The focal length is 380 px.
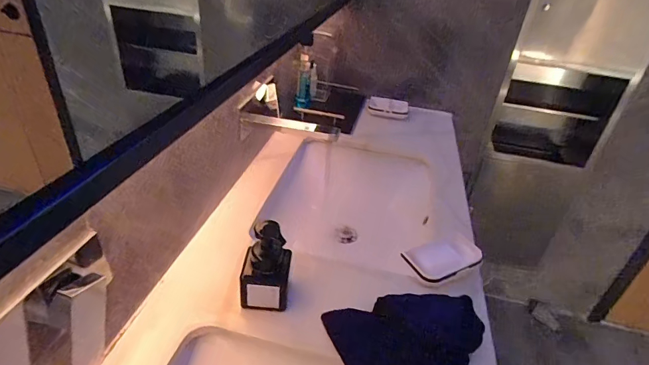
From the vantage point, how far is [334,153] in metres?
1.087

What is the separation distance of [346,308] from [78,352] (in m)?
0.336

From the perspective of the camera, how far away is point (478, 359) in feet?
1.634

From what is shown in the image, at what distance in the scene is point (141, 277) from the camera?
51.9cm

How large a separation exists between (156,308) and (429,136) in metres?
0.983

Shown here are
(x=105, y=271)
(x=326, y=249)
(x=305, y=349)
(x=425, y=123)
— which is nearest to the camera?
(x=105, y=271)

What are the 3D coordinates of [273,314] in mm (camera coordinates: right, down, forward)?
(-74, 192, 552)

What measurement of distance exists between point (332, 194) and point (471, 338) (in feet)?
2.116

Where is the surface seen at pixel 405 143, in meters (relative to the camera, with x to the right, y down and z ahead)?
(0.248, -0.121, 1.165)

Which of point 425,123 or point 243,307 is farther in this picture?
point 425,123

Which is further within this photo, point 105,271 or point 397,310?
point 397,310

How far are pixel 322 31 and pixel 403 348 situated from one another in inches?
41.22

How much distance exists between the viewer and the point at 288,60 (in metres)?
1.105

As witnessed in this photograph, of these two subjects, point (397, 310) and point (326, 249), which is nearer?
point (397, 310)

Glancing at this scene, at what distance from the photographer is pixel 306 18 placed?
114.6 cm

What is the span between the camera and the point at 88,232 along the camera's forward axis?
412 millimetres

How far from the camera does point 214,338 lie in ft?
1.741

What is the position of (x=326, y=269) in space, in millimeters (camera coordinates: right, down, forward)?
(3, 143, 620)

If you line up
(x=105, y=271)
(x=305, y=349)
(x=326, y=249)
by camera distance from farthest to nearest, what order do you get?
(x=326, y=249) → (x=305, y=349) → (x=105, y=271)

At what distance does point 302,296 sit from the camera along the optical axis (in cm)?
57.6

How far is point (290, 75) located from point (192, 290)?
2.448ft

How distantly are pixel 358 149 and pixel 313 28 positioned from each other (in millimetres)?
480

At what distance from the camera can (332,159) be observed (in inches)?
42.75
